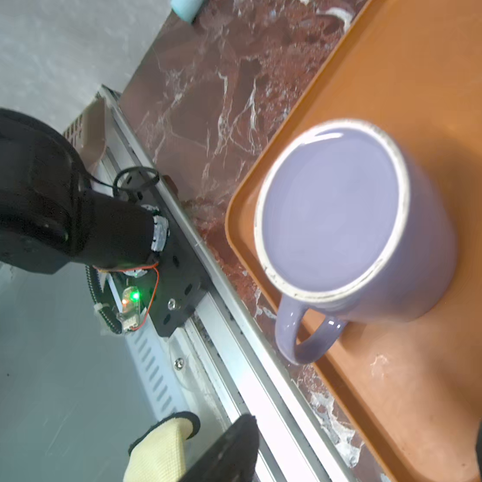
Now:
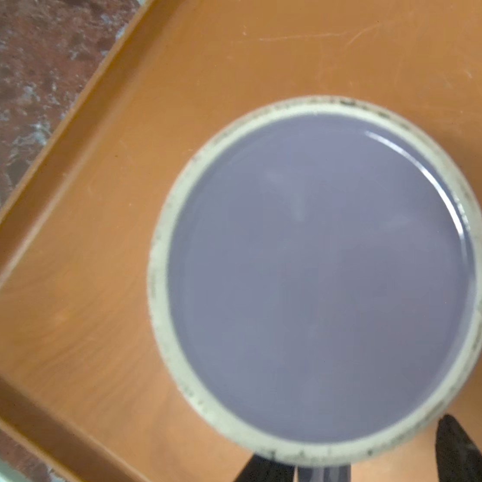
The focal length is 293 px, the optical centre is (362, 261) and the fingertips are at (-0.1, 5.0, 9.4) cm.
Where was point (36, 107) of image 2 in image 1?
[286, 100]
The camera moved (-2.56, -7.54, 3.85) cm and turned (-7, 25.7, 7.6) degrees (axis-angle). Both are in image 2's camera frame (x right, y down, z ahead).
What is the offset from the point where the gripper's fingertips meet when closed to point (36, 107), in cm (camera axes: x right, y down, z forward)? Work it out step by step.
Same point in image 1: (286, 100)
Lens distortion: small, but non-square pixels can throw off triangulation
Depth by eye ~ 15.6 cm
Right of the camera ~ -17.4 cm
Down from the camera ~ -7.7 cm
From the fingertips = (right, down, depth) - fingertips = (-17.4, -7.7, 15.6) - (-0.1, 5.0, 9.4) = (-17.3, -12.7, 6.2) cm
Between the fingers? no
